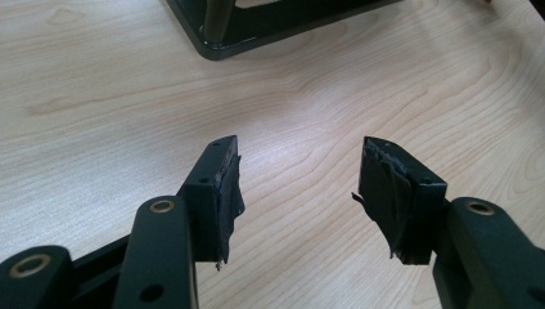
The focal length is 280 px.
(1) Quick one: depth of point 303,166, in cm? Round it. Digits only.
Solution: 20
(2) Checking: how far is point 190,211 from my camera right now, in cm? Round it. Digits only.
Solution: 8
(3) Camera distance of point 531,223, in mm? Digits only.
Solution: 269
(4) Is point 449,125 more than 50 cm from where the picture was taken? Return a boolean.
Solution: false
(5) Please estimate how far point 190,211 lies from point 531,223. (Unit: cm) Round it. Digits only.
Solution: 34
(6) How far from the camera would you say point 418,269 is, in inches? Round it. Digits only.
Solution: 8
